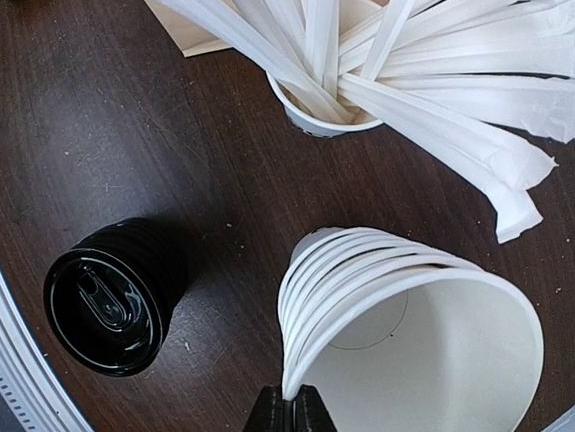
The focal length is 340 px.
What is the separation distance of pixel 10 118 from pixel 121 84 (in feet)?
0.494

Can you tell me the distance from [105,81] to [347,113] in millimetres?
233

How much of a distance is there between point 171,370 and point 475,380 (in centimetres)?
28.5

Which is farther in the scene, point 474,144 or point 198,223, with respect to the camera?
point 198,223

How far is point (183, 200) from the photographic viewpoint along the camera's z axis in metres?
0.289

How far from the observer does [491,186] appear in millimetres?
92

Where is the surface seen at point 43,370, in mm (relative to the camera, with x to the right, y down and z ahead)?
(-288, 181, 299)

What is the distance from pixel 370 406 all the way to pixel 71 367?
33.5 centimetres

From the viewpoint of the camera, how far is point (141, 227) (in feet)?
0.808

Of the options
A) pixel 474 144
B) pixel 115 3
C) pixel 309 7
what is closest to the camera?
pixel 474 144

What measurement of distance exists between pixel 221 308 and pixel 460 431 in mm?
233

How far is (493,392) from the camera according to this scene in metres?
0.099

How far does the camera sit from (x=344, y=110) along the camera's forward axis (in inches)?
8.67

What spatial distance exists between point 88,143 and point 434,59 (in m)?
0.299

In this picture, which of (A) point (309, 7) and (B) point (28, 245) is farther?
(B) point (28, 245)

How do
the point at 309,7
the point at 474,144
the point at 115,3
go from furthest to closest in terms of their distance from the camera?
the point at 115,3
the point at 309,7
the point at 474,144

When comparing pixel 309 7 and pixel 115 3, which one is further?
pixel 115 3

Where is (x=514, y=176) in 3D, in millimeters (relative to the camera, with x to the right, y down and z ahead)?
(66, -12, 83)

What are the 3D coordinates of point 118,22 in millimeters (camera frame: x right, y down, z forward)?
(-170, -196, 275)

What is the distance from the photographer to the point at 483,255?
29.8 cm

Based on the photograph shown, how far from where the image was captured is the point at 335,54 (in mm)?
184

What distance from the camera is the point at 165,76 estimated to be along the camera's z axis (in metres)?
0.281

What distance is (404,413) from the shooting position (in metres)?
0.122
